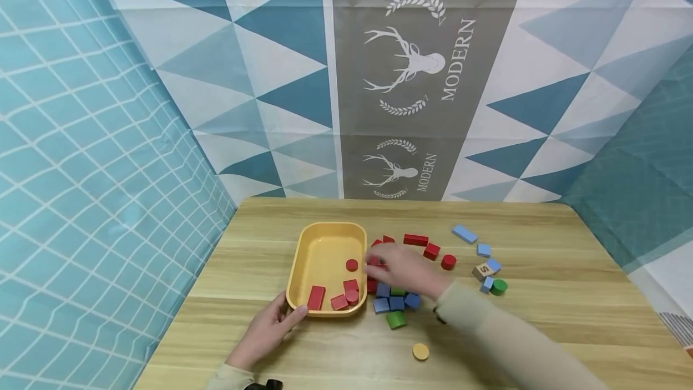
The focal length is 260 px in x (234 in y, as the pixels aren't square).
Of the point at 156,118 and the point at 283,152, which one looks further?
the point at 283,152

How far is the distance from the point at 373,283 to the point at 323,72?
51.3 cm

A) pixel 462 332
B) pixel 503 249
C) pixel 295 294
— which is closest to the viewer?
pixel 462 332

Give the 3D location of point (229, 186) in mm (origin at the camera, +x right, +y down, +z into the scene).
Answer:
(-352, -30, 787)

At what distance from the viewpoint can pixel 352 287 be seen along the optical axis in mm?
573

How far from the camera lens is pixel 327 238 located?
0.65 m

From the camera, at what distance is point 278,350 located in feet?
1.62

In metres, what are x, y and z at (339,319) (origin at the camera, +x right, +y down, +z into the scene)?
(-0.015, 0.291, 0.540)

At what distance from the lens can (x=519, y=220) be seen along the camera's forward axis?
2.339 ft

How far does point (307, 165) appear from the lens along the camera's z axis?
27.83 inches

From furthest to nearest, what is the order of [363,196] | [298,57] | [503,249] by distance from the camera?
[363,196] → [503,249] → [298,57]

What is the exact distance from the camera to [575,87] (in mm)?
493

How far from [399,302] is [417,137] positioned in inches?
16.51

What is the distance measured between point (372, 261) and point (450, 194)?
39.5 cm

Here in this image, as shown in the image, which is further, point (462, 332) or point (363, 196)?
point (363, 196)

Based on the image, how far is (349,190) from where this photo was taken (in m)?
0.78

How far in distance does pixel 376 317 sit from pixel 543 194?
611 millimetres

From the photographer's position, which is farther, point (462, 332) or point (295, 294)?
point (295, 294)

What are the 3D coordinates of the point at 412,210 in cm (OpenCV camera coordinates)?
(19.5, 5.1, 75.4)

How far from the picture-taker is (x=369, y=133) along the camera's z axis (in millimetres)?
619

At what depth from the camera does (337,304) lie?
0.54m

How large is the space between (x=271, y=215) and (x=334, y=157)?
0.28 metres

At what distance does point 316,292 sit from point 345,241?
0.488ft
